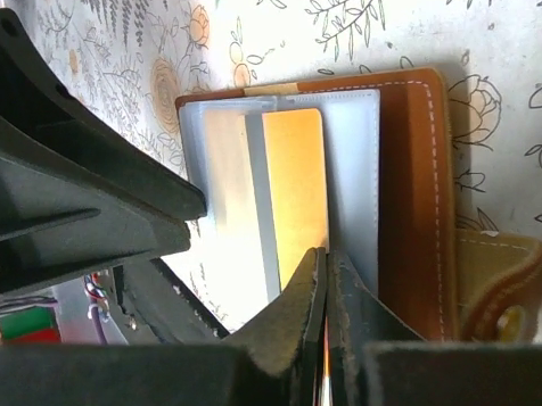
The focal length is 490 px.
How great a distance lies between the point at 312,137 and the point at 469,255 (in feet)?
0.187

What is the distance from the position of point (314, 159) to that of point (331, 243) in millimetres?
27

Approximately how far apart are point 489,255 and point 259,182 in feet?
0.292

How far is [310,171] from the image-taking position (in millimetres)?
152

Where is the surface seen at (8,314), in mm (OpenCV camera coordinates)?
(-393, 168, 794)

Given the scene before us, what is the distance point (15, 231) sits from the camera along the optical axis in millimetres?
193

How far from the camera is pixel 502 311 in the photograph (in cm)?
11.5

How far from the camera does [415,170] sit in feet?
0.417

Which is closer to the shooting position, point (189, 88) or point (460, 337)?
point (460, 337)

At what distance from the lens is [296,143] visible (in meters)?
0.155

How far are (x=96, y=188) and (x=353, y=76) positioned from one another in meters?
0.105

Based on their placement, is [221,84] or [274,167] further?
[221,84]

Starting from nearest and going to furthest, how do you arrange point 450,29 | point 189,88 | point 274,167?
point 450,29 < point 274,167 < point 189,88

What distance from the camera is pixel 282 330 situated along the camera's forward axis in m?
0.084

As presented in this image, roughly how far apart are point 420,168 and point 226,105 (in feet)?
0.296

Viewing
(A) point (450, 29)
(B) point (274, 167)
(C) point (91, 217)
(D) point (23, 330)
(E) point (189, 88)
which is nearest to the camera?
(A) point (450, 29)

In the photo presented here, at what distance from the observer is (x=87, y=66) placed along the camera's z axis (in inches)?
14.71

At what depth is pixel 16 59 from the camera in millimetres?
213

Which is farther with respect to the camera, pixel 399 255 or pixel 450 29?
pixel 399 255

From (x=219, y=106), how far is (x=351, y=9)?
0.072 metres

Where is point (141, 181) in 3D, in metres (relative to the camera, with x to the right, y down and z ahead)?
(-0.056, -0.010, 0.225)

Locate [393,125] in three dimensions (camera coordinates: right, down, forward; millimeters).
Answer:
(33, -21, 129)

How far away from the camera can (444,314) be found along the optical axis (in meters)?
0.130
